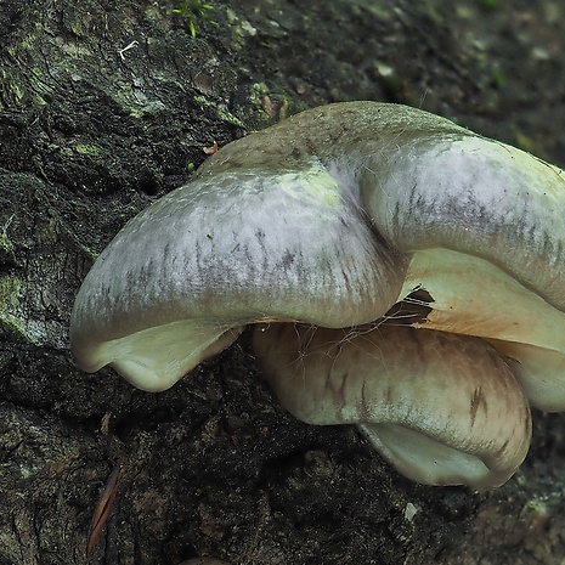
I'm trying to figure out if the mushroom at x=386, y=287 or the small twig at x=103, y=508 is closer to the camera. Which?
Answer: mushroom
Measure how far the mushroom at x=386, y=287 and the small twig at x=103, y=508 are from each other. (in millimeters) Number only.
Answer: 58
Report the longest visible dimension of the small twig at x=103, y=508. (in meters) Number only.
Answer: 0.015
